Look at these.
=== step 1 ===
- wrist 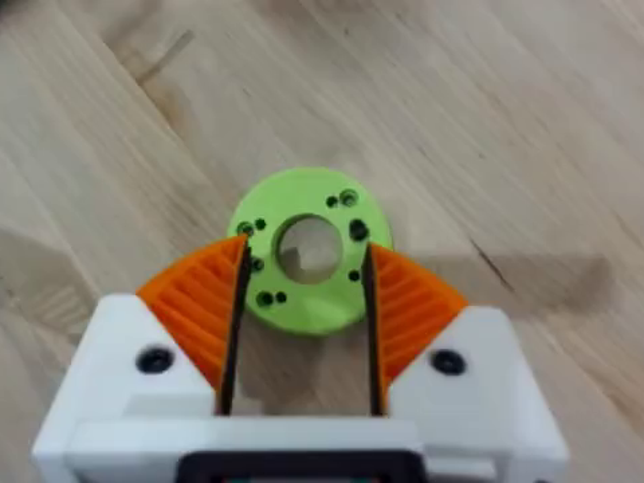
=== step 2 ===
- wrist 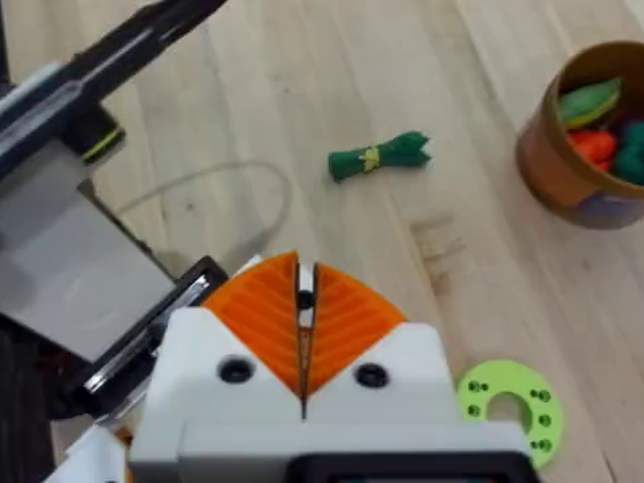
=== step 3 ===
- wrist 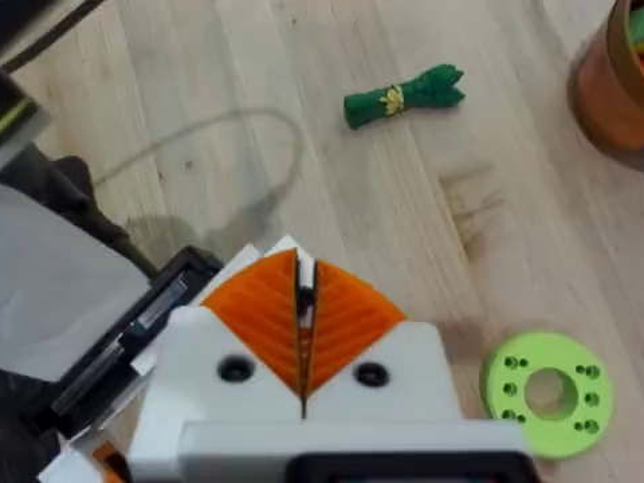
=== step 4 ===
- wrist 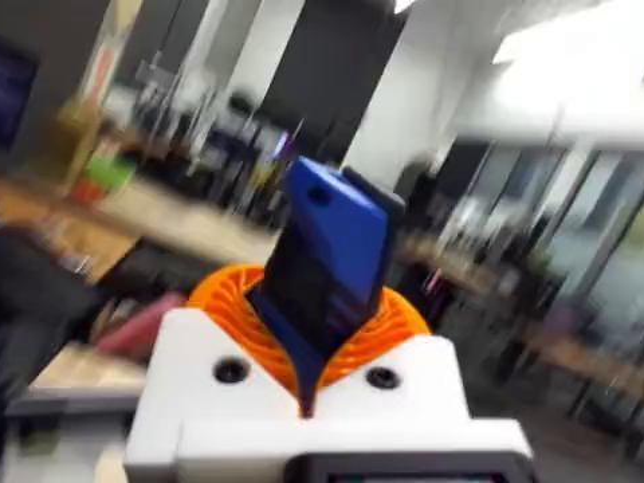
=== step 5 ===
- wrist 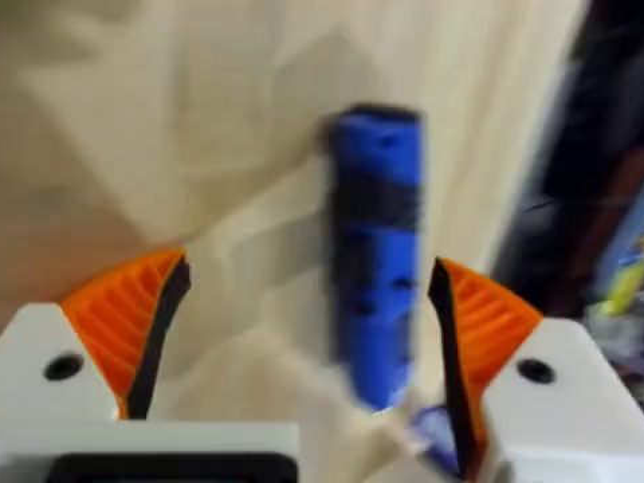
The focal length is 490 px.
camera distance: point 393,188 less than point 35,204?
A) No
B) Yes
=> A) No
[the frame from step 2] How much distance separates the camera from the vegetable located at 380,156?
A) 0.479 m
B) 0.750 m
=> A) 0.479 m
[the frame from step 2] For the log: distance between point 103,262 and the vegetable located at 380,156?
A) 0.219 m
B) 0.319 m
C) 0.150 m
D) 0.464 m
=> B) 0.319 m
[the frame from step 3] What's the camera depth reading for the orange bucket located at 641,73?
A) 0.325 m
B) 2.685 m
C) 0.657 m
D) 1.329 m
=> A) 0.325 m
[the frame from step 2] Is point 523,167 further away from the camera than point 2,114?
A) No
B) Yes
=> B) Yes
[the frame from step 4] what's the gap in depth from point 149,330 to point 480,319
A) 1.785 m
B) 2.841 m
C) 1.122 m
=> B) 2.841 m
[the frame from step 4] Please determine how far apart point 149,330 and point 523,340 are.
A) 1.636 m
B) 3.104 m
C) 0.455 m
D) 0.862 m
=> B) 3.104 m
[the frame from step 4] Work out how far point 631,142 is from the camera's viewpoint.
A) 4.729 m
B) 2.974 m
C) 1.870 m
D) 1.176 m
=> A) 4.729 m
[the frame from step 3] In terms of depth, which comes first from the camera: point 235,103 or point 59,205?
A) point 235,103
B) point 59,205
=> B) point 59,205
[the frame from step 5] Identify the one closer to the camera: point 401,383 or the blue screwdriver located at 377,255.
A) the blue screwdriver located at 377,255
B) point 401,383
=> A) the blue screwdriver located at 377,255
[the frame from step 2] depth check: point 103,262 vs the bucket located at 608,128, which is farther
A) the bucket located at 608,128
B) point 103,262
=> A) the bucket located at 608,128
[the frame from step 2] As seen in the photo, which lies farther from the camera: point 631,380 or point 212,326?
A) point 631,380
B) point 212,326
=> A) point 631,380
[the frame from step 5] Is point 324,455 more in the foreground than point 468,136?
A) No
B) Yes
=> A) No
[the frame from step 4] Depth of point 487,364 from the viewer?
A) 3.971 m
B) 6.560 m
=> A) 3.971 m
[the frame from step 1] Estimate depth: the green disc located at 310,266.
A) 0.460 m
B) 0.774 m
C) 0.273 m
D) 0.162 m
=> C) 0.273 m
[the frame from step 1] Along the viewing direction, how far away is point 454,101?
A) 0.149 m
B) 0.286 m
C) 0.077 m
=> B) 0.286 m
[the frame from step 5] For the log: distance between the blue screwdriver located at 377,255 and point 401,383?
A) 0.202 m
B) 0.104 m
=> B) 0.104 m
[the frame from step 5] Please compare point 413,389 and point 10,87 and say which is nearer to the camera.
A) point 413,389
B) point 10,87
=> B) point 10,87
